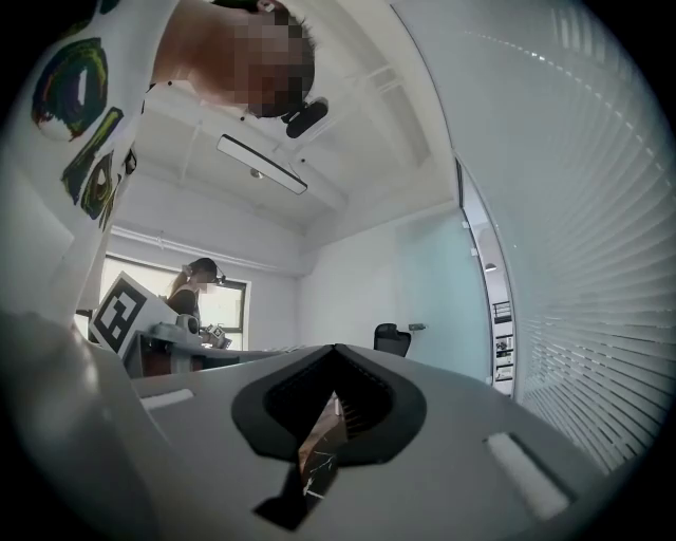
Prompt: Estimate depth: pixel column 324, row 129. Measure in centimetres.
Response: Approximately 156.0 centimetres

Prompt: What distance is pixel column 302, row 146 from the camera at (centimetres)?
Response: Approximately 178.9 centimetres

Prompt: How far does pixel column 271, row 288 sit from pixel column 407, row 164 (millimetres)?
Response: Approximately 3560 millimetres

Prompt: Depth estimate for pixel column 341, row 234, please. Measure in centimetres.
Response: Approximately 308.7 centimetres

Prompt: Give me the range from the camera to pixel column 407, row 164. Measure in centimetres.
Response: Approximately 237.4 centimetres

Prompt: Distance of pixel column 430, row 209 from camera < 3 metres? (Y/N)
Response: Y

